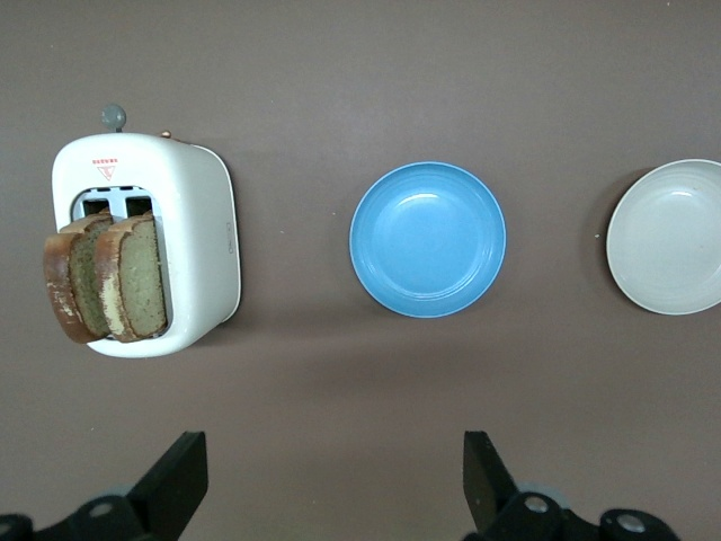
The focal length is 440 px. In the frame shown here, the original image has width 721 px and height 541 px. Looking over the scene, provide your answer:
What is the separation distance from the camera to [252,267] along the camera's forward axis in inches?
23.04

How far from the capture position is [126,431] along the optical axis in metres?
0.626

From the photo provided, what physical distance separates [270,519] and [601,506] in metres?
0.490

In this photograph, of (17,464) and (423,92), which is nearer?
(423,92)

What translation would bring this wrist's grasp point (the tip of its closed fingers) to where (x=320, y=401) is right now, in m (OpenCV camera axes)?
(-0.051, 0.116, 0.451)

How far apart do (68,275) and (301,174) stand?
0.969ft

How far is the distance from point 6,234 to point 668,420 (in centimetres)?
95.1

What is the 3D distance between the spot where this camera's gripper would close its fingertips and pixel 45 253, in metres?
0.322

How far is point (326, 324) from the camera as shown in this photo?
1.958ft

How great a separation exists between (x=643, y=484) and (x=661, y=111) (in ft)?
1.706

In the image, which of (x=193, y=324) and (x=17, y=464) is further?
(x=17, y=464)

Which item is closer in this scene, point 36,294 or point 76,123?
point 76,123

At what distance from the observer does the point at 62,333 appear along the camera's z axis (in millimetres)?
603

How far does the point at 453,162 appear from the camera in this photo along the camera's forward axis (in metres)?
0.561

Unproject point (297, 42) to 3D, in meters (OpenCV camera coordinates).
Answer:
(-0.082, -0.288, 0.537)

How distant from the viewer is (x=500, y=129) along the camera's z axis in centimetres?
55.2

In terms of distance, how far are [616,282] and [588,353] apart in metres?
0.107

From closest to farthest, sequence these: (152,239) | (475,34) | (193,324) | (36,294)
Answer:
(152,239) < (193,324) < (475,34) < (36,294)

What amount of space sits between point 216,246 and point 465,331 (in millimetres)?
341

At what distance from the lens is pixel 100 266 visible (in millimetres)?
348

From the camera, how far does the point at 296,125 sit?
554mm

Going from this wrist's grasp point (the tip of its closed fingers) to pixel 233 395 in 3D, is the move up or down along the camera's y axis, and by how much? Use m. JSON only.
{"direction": "down", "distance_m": 0.107}

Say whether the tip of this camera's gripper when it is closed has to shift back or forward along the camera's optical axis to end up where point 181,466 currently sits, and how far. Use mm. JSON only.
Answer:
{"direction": "back", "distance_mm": 34}

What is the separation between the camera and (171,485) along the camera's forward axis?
12.3 cm

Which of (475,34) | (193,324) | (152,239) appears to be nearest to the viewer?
(152,239)

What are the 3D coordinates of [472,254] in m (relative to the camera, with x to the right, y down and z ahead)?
(0.142, -0.028, 0.571)

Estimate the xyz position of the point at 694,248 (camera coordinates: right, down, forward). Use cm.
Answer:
(43.3, -3.5, 56.7)
